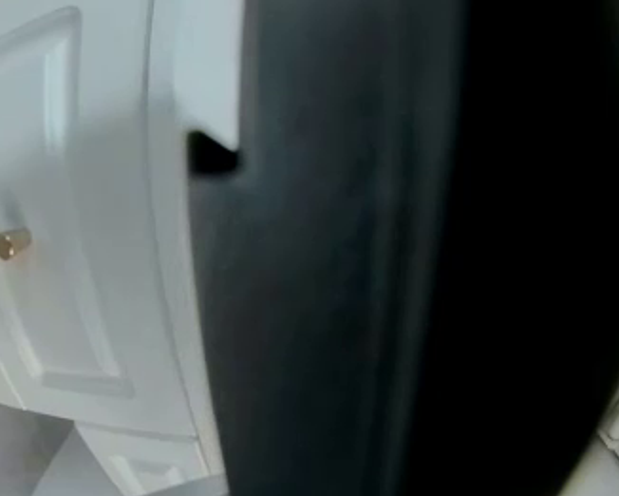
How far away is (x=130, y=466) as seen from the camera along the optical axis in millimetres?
236

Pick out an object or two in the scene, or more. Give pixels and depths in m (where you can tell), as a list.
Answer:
- brass knob (14,242)
- white cabinet (82,318): 0.188 m

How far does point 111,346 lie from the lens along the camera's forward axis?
0.196 meters

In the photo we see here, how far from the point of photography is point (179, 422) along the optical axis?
219mm

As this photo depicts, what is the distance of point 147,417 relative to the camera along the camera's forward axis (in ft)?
0.707

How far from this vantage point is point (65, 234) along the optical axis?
0.566 feet

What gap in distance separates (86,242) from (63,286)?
0.043 metres

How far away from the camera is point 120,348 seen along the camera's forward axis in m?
0.197

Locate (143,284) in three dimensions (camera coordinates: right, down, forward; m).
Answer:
(-0.118, 0.021, 0.189)

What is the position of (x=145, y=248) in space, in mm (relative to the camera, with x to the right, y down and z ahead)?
(-111, -4, 185)

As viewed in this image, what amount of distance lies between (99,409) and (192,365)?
4.84 inches

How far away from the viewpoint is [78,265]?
7.06 inches

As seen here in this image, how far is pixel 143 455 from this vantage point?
0.230 meters
